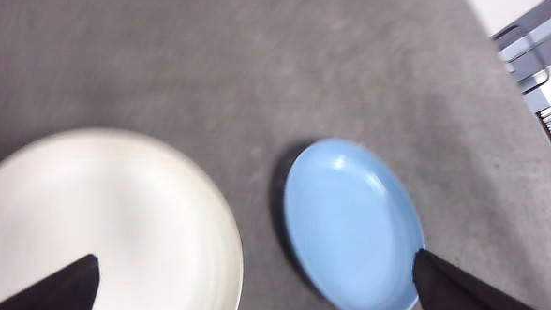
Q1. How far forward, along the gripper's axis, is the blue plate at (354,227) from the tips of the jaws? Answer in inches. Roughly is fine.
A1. About 12 in

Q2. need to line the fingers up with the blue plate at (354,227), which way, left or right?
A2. Right

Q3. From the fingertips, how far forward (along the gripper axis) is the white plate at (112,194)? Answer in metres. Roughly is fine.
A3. About 0.21 m

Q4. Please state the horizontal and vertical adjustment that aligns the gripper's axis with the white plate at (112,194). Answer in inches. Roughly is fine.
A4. 5 in left; 3 in down

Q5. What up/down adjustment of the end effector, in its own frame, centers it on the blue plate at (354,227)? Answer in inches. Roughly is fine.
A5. 6 in down

